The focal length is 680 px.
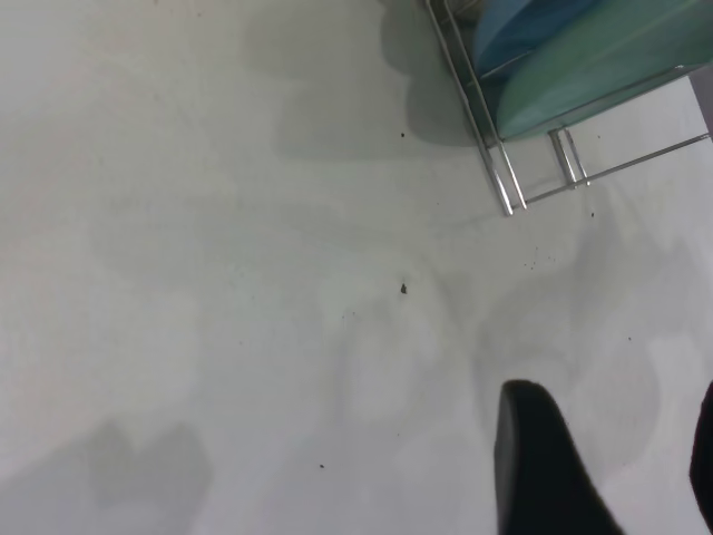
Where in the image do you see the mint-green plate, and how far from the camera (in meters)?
[591,73], 0.287 meters

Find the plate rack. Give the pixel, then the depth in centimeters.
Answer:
[507, 184], 37.6 centimeters

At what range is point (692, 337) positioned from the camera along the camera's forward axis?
0.513 m

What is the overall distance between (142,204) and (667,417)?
0.378 m

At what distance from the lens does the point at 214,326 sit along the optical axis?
231 millimetres

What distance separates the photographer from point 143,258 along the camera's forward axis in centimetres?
21.9

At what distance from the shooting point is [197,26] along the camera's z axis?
25.4 centimetres

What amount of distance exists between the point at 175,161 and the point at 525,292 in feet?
0.675

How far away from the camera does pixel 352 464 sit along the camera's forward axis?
260 millimetres

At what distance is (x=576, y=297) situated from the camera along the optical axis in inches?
15.86

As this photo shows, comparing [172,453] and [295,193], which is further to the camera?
[295,193]

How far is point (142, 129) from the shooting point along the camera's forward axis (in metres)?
0.229

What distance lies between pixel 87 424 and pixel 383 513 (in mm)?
121

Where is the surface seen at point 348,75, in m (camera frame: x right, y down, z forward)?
(-0.007, -0.089, 0.305)

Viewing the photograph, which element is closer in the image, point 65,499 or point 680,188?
point 65,499

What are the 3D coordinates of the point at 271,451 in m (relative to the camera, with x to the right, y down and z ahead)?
(-0.032, 0.061, 0.236)

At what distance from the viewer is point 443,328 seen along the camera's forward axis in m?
0.313

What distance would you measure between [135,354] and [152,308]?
1.6 centimetres
